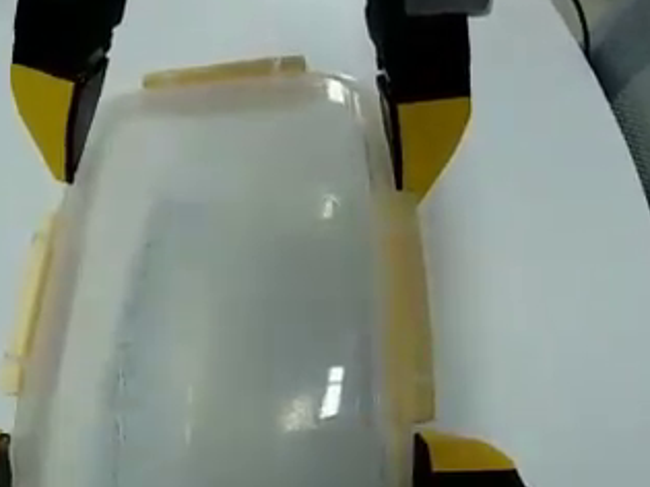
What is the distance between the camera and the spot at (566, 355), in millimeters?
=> 171 mm
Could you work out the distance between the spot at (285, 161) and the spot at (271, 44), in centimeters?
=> 12.6 cm
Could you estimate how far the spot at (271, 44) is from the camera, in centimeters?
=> 26.1 cm
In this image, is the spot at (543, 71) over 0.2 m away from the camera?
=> yes
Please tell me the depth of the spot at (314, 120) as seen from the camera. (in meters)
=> 0.187 m
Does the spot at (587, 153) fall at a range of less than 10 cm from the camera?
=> no
